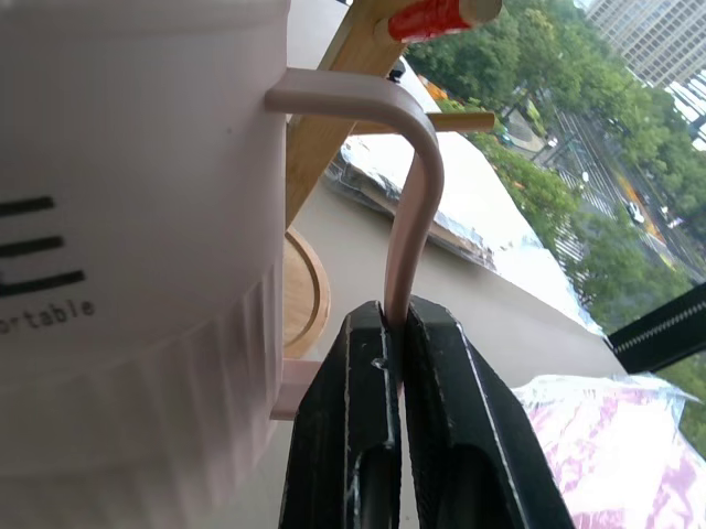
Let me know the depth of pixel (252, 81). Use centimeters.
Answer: 6.7
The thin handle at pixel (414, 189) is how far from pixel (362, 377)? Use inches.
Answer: 1.4
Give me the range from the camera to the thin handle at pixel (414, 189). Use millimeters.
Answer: 78
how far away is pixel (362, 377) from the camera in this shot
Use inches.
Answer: 2.6
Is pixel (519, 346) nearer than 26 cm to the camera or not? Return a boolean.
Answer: false
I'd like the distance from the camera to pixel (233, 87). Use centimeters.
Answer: 6.5
